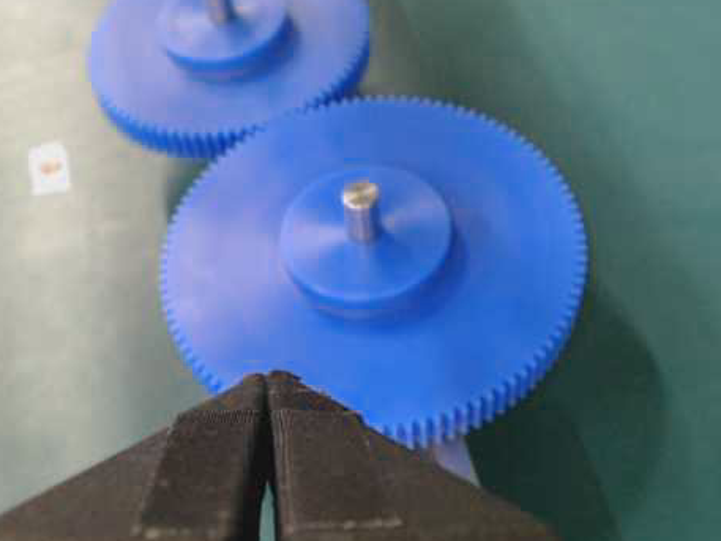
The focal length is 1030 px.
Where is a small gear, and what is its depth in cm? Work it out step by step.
Location: (196, 63)
Edges: (89, 69), (363, 69)
Apparent size = 363 - 89 = 274 px
True size ≈ 11.5 cm
Distance from the camera = focal length × true size / apparent size = 1030 × 11.5 / 274 = 43.2 cm
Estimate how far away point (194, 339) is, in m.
0.35
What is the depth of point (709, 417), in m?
0.36
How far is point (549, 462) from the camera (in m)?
0.36
